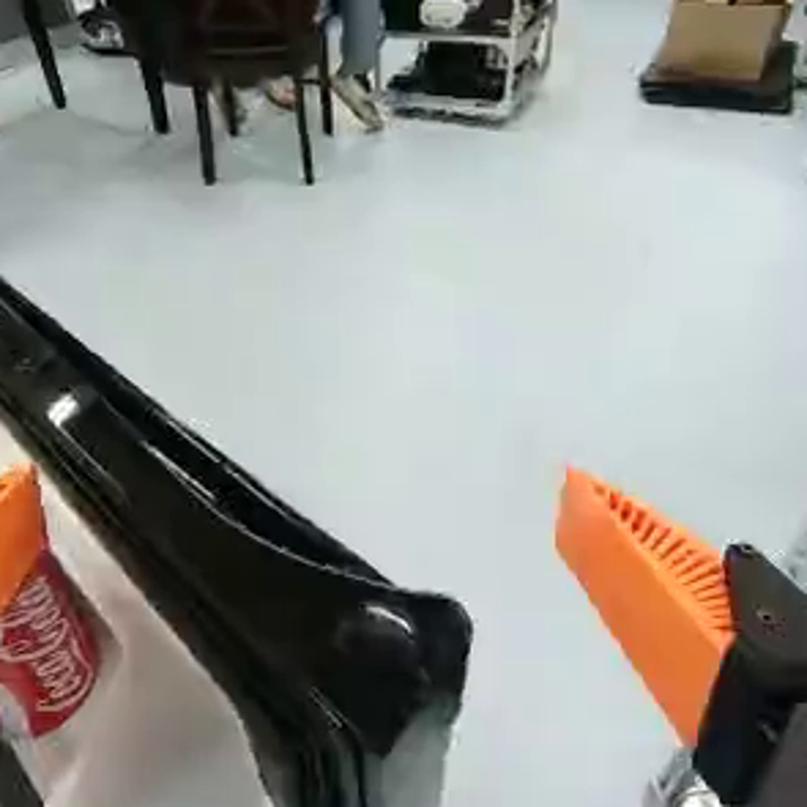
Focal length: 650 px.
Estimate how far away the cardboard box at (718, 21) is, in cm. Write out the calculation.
Actual span ≈ 38.6 cm
Endpoints: (673, 6), (777, 41)
Span in the image = √((777 − 673)² + (41 − 6)²) = 110 px
Depth = focal length × actual span ÷ span in the image = 650 × 38.6 ÷ 110 = 228.1 cm
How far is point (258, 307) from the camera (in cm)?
162.4
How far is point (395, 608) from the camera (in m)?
0.125
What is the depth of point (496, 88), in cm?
247.3
